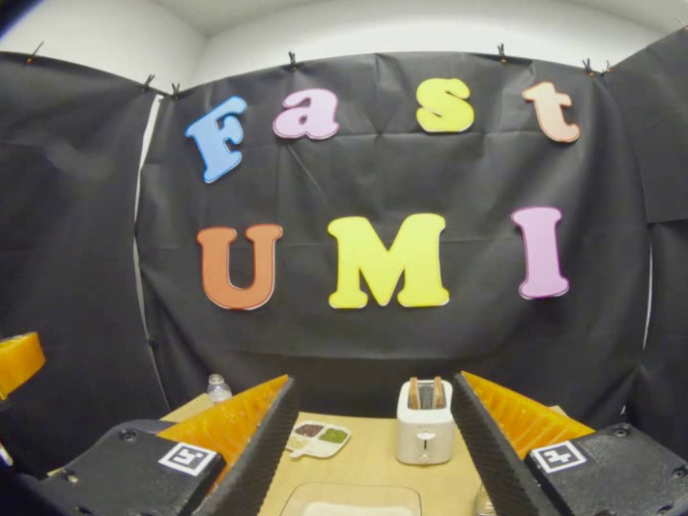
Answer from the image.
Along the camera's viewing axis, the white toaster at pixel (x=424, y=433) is 0.51 m out.
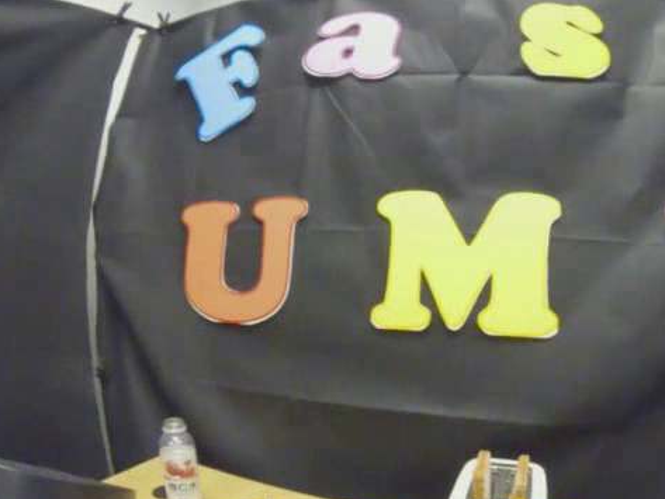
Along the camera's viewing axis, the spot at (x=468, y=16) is 0.94 m out.
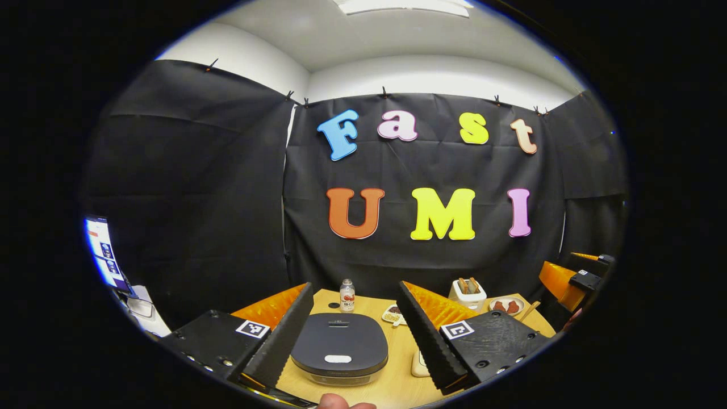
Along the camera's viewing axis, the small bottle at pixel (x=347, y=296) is 0.61 m out.
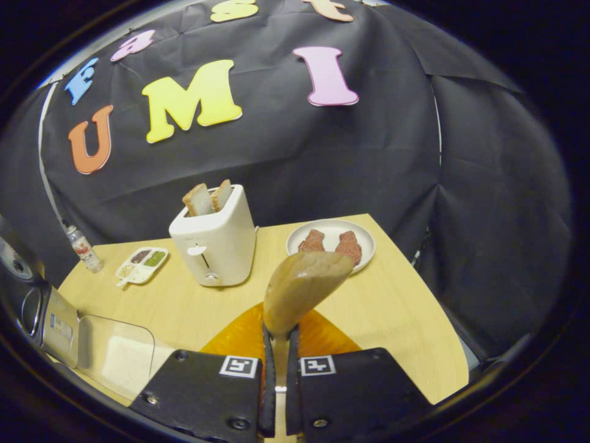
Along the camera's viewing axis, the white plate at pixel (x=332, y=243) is 0.45 m out.
